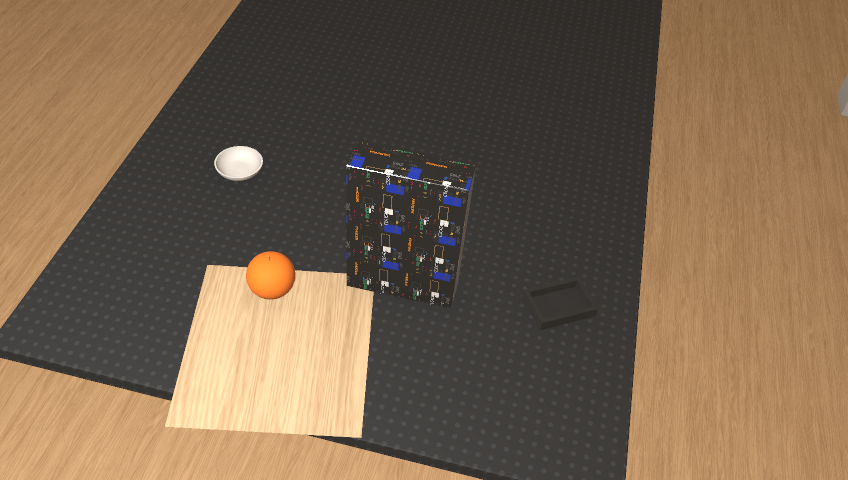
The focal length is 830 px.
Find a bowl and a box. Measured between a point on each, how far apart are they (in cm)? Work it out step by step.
Bowl: pixel (238, 163), depth ~ 158.3 cm
Box: pixel (406, 223), depth ~ 126.2 cm
Offset in the image plane ~ 34.8 cm
Depth offset = 158.3 - 126.2 = 32.1 cm
Straight-line distance = sqrt(offset in the image plane**2 + depth offset**2) = sqrt(34.8**2 + 32.1**2) = 47.3 cm
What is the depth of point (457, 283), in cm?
141.6
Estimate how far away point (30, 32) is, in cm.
298.2
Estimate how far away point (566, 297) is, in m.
1.418
